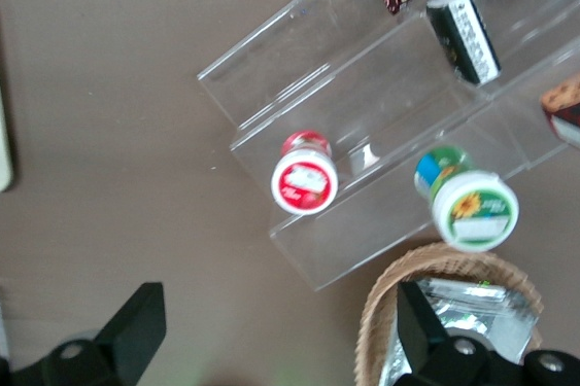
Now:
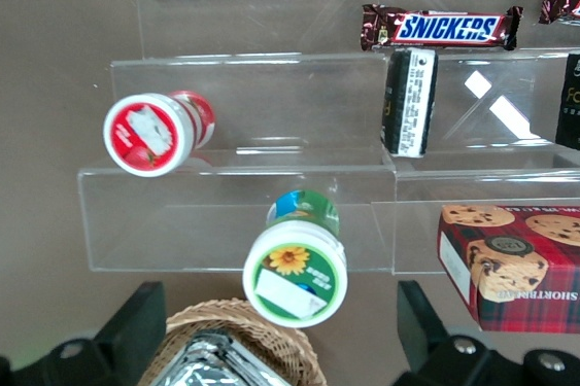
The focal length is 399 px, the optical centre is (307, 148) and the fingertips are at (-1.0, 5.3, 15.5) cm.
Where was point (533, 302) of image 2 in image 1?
out of view
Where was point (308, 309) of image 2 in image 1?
[498, 229]
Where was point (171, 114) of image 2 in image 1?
[313, 159]
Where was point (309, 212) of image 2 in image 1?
[451, 165]
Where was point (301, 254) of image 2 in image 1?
[473, 198]
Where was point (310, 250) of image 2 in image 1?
[478, 192]
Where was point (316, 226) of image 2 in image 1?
[468, 173]
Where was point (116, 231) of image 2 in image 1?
[318, 255]
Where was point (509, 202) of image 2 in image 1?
out of view
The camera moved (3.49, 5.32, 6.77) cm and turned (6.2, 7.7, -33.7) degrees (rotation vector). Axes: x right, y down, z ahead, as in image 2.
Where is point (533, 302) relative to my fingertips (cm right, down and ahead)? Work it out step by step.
Match in image 1: out of view, so can't triangulate
Depth ≈ 20.2 cm
Right of the camera ≈ 11.6 cm
Down from the camera ≈ 7.9 cm
From the fingertips = (right, down, depth) − fingertips = (11.6, 7.9, 20.2) − (-1.0, 5.3, 15.5) = (12.6, 2.6, 4.7) cm
Would closing now pinch that exact spot? no
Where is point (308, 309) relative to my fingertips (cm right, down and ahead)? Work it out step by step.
Match in image 1: (498, 229)
Lens distortion: small
Corrected for the turn = (498, 229) rotated by (-6.2, -7.7, 33.7) degrees = (357, 346)
Shift in x = 357 − 308 = 49 px
Pixels from centre = 357 − 307 = 50 px
Depth = (focal length × move right − pixels from centre × move ahead) / shift = (399 × 3.49 − 50 × 6.77) / 49 = (1392.51 − 338.5) / 49 = 1054.01 / 49 = 21.5 cm
Right of the camera = (x − centre x) × depth / focal length = (308 − 307) × 21.5 / 399 = 0.1 cm
Down from the camera = (y − centre y) × depth / focal length = (309 − 148) × 21.5 / 399 = 8.7 cm
From the fingertips = (right, down, depth) − fingertips = (0.1, 8.7, 21.5) − (-1.0, 5.3, 15.5) = (1.1, 3.4, 6.0) cm
Would closing now pinch that exact spot? no
